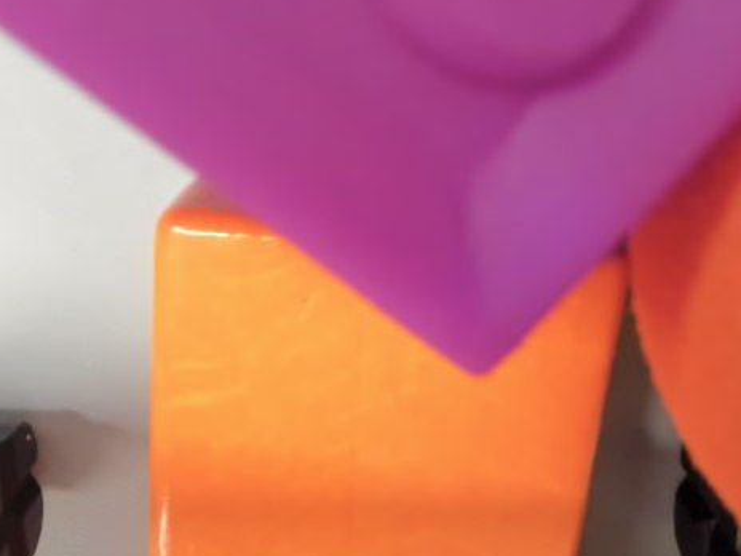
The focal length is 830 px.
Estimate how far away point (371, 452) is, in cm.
8.1
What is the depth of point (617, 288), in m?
0.076
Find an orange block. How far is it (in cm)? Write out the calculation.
Position in the image: (345, 476)
Opposite edges: (151, 402), (598, 418)
Span in pixels = √((598 − 151)² + (418 − 402)²) = 447 px
Actual span ≈ 4.3 cm
Distance = focal length × actual span ÷ span in pixels = 830 × 4.3 ÷ 447 = 8.0 cm
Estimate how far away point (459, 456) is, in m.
0.081
